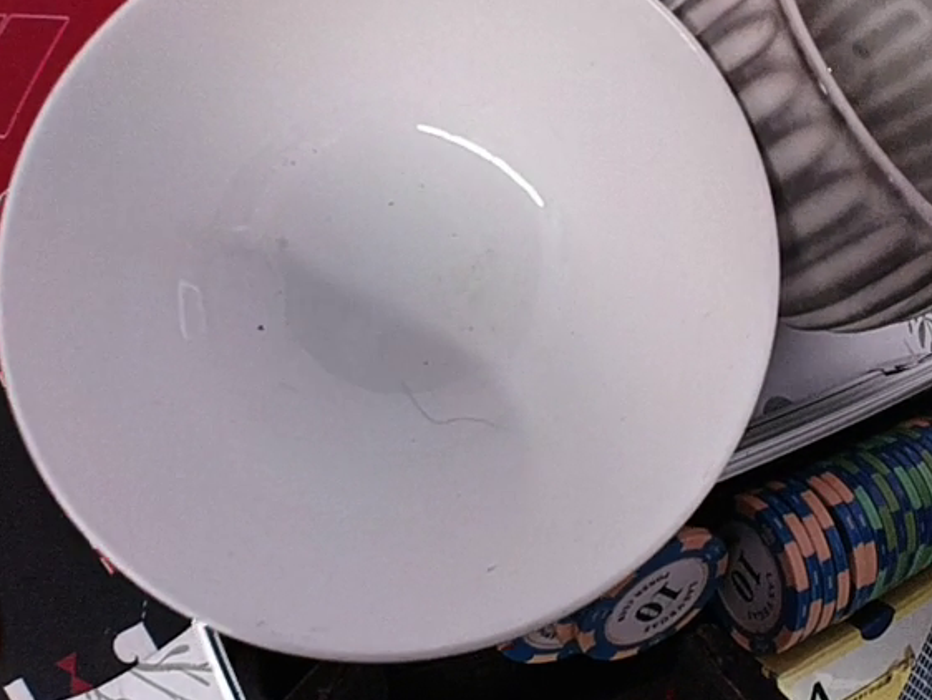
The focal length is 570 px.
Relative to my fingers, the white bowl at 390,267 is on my left.
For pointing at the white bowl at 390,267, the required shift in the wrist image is up.
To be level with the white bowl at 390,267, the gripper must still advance 52 mm.
